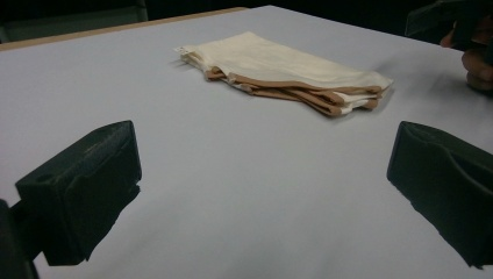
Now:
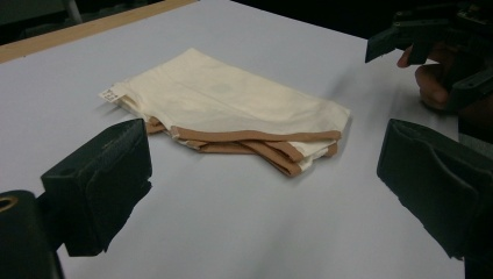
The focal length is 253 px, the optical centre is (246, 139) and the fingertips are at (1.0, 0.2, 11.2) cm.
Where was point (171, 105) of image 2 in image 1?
[230, 63]
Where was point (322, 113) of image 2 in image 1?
[365, 77]
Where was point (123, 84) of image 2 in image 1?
[192, 46]
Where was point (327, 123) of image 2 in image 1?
[368, 82]
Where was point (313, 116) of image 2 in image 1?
[355, 79]
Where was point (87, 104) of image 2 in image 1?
[162, 59]
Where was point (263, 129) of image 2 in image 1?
[308, 82]
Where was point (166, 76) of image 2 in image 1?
[227, 46]
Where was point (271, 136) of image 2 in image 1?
[315, 87]
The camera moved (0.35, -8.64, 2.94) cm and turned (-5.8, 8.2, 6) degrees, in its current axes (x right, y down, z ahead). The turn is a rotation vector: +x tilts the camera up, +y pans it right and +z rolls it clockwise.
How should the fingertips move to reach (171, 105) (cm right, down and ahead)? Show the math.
In image 1: (230, 63)
Lens distortion: small
Corrected for the turn = (230, 63) rotated by (5.8, -8.2, -6) degrees = (182, 36)
Shift in y = 36 - 105 = -69 px
Pixels from centre = 36 - 139 = -103 px
Depth = (focal length * move down - pixels from centre * move ahead) / shift = (253 * (-8.64) - (-103) * 2.94) / (-69) = (-2185.92 - (-302.82)) / (-69) = -1883.1 / (-69) = 27.3 cm
Right of the camera = (x - centre x) * depth / focal length = (171 - 246) * 27.3 / 253 = -8.1 cm
Down from the camera = (y - centre y) * depth / focal length = (105 - 139) * 27.3 / 253 = -3.7 cm
From the fingertips = (right, down, depth) - fingertips = (-8.1, -3.7, 27.3) - (1.0, 0.2, 11.2) = (-9.1, -3.9, 16.1) cm
Between the fingers? no
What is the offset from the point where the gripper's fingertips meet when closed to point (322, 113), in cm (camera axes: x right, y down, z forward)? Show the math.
In image 1: (365, 77)
Lens distortion: small
Corrected for the turn = (365, 77) rotated by (5.8, -8.2, -6) degrees = (318, 43)
Shift in y = 43 - 113 = -70 px
Pixels from centre = 43 - 139 = -96 px
Depth = (focal length * move down - pixels from centre * move ahead) / shift = (253 * (-8.64) - (-96) * 2.94) / (-70) = (-2185.92 - (-282.24)) / (-70) = -1903.68 / (-70) = 27.2 cm
Right of the camera = (x - centre x) * depth / focal length = (322 - 246) * 27.2 / 253 = 8.2 cm
Down from the camera = (y - centre y) * depth / focal length = (113 - 139) * 27.2 / 253 = -2.8 cm
From the fingertips = (right, down, depth) - fingertips = (8.2, -2.8, 27.2) - (1.0, 0.2, 11.2) = (7.2, -3.0, 16.0) cm
Between the fingers? no
